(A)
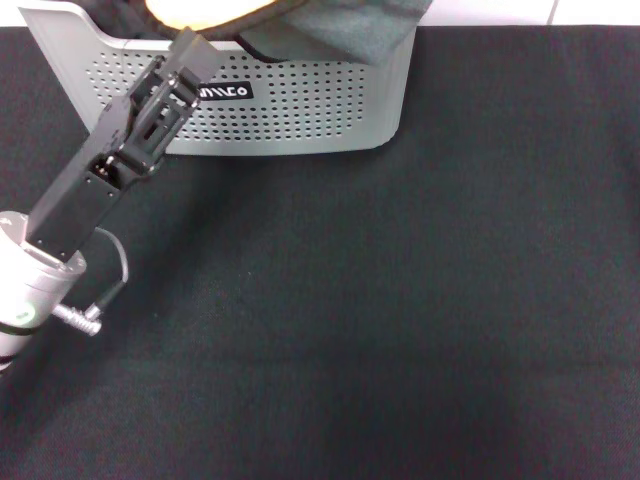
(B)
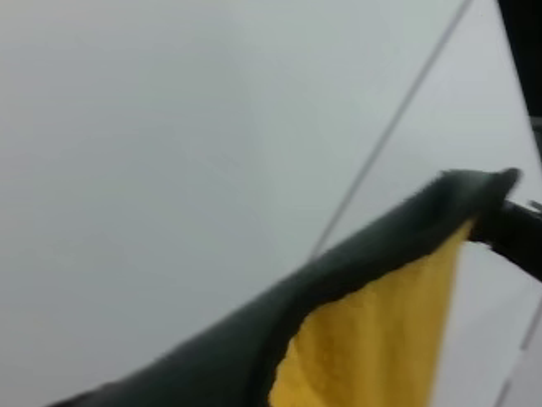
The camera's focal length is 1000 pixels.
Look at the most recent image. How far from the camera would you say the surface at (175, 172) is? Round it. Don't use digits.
Sixty-two centimetres.
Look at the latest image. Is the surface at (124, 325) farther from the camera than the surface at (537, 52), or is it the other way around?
The surface at (537, 52).
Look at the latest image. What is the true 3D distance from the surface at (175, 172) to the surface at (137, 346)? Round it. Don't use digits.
Eleven centimetres.
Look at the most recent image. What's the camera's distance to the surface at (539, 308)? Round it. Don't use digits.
One hundred three centimetres.
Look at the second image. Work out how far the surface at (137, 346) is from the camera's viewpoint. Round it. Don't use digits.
Sixty centimetres.
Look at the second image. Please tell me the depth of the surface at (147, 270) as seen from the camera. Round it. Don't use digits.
Sixty centimetres.
